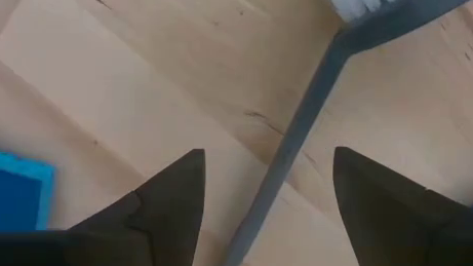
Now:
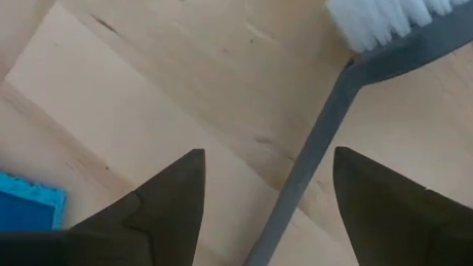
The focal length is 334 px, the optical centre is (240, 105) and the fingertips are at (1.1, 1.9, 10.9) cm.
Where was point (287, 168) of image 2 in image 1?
[275, 142]
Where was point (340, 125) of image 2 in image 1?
[328, 96]
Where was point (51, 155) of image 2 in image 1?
[39, 130]
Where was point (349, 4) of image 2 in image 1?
out of view
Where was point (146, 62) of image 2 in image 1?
[135, 35]
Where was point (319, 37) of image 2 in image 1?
[308, 8]
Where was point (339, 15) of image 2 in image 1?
out of view
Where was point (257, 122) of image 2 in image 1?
[246, 96]
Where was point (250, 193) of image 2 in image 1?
[239, 168]
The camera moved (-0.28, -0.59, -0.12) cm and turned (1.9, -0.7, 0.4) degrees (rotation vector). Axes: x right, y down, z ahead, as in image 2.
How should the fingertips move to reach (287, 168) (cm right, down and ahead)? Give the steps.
Match in image 1: (275, 142)
Lens distortion: small
Without the rotation = (275, 142) rotated by (-1.9, 0.7, -0.4) degrees = (280, 153)
Parallax in y = 153 - 168 = -15 px
Pixels from centre = 153 - 105 = 48 px
Depth = (focal length · move down - pixels from centre · move ahead) / parallax = (334 · (-0.59) - 48 · (-0.12)) / (-15) = (-197.06 - (-5.76)) / (-15) = -191.3 / (-15) = 12.8 cm
Right of the camera = (x - centre x) · depth / focal length = (287 - 240) · 12.8 / 334 = 1.8 cm
Down from the camera = (y - centre y) · depth / focal length = (168 - 105) · 12.8 / 334 = 2.4 cm
Offset = (right, down, depth) - fingertips = (1.8, 2.4, 12.8) - (1.1, 1.9, 10.9) = (0.7, 0.5, 1.9) cm
Between the fingers? maybe
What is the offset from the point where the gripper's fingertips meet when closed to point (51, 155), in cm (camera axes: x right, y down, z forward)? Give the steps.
Match in image 1: (39, 130)
Lens distortion: small
Without the rotation = (39, 130) rotated by (-1.9, 0.7, -0.4) degrees = (44, 142)
Parallax in y = 142 - 155 = -13 px
Pixels from centre = 142 - 105 = 37 px
Depth = (focal length · move down - pixels from centre · move ahead) / parallax = (334 · (-0.59) - 37 · (-0.12)) / (-13) = (-197.06 - (-4.44)) / (-13) = -192.62 / (-13) = 14.8 cm
Right of the camera = (x - centre x) · depth / focal length = (51 - 240) · 14.8 / 334 = -8.4 cm
Down from the camera = (y - centre y) · depth / focal length = (155 - 105) · 14.8 / 334 = 2.2 cm
Offset = (right, down, depth) - fingertips = (-8.4, 2.2, 14.8) - (1.1, 1.9, 10.9) = (-9.5, 0.3, 3.9) cm
Between the fingers? no
